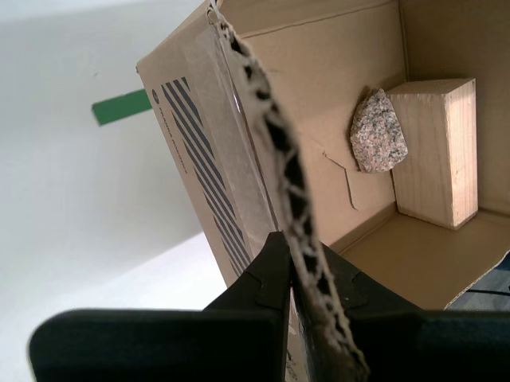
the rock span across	1.6 in
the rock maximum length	2.4 in
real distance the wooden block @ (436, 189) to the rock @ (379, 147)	2.5 in
